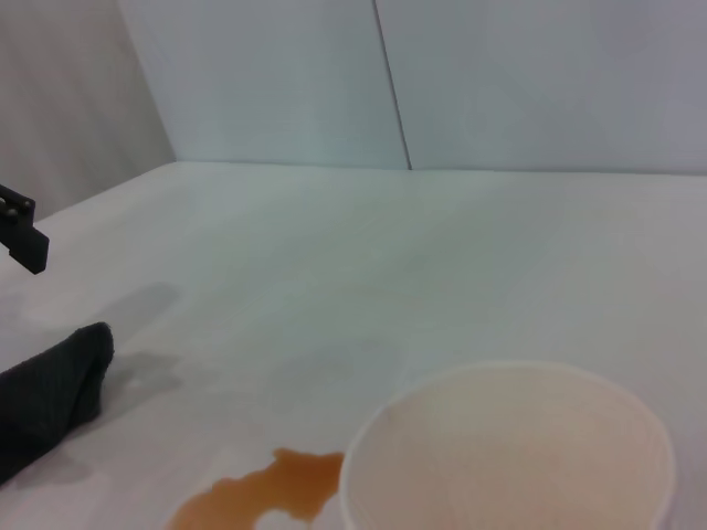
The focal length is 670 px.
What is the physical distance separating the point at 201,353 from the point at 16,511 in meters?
0.129

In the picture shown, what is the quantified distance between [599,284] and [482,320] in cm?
6.5

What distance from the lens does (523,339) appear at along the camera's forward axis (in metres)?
0.331

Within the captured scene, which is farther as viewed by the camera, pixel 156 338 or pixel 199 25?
pixel 199 25

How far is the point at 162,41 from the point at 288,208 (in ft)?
0.999

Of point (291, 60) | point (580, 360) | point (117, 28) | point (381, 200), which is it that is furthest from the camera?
point (117, 28)

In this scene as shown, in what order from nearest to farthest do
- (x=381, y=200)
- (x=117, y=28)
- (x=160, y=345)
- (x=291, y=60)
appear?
(x=160, y=345) → (x=381, y=200) → (x=291, y=60) → (x=117, y=28)

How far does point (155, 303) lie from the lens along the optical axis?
0.490 m

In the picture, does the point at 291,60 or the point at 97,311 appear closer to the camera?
the point at 97,311

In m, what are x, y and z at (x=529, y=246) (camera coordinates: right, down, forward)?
(0.106, -0.013, 0.420)

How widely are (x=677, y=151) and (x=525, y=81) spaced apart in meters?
0.116

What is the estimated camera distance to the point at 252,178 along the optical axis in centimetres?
71.8

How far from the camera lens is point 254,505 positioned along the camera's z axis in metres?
0.271

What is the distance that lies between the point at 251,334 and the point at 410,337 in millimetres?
106

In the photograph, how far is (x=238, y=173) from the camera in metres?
0.750

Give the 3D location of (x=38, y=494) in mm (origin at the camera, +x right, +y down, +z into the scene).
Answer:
(-150, 106, 315)

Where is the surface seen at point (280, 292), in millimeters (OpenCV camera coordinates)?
(-55, 17, 455)

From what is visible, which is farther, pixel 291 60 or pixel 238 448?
pixel 291 60

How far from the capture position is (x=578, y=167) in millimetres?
497

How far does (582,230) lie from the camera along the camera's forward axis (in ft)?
1.383

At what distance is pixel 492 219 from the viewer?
47.1 centimetres

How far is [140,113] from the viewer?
1.193m

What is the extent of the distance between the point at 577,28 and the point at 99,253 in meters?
0.442
